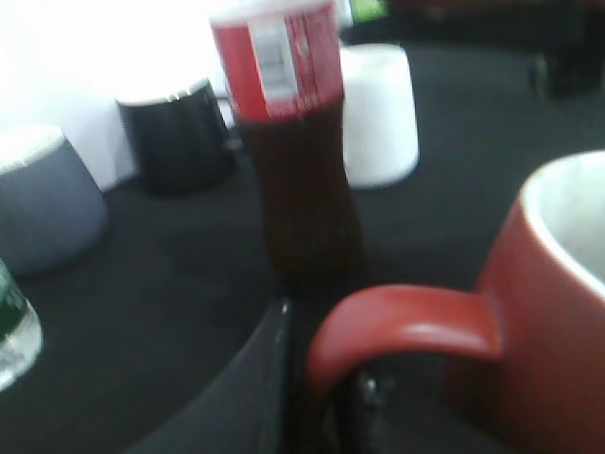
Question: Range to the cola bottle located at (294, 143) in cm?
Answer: 22.4 cm.

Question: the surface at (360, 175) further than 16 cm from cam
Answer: Yep.

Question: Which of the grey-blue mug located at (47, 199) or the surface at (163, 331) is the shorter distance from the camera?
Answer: The surface at (163, 331).

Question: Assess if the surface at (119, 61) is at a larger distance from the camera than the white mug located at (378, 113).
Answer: Yep.

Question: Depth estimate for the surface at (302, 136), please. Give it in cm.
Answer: 22.2 cm.

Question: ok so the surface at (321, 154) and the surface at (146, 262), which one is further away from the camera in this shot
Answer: The surface at (146, 262).

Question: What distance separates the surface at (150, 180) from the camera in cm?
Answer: 40.5 cm.

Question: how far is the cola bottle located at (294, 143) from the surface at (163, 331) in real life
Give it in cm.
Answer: 13.2 cm.

